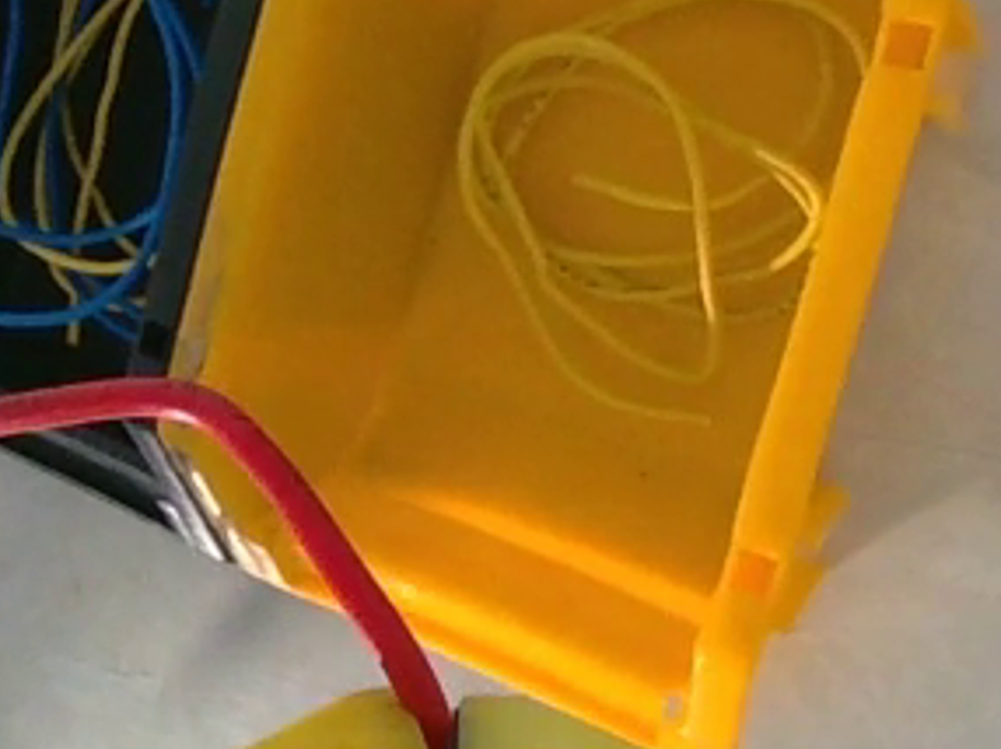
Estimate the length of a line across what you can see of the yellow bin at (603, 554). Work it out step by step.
Actual span ≈ 12.1 cm
Edges: (230, 137), (862, 307)
Span in pixels = √((862 − 230)² + (307 − 137)²) = 654 px
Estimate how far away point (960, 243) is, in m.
0.28
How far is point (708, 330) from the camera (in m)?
0.29
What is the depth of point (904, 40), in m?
0.21
